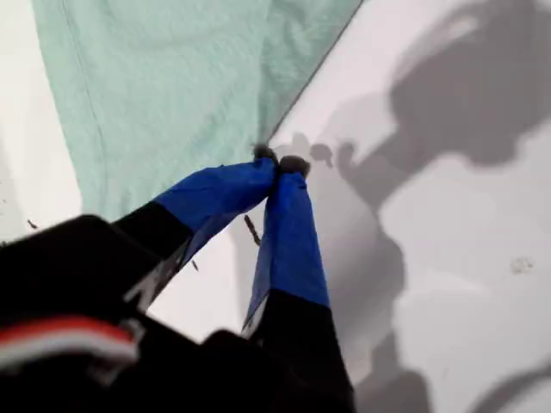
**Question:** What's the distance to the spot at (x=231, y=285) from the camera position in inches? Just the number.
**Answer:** 9.1

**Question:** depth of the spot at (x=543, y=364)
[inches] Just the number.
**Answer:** 6.7

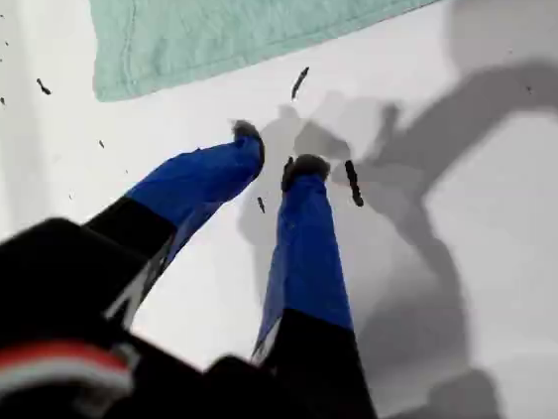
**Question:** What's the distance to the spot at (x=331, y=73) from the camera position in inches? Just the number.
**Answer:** 6.9

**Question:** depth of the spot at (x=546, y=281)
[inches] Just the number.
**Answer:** 6.2

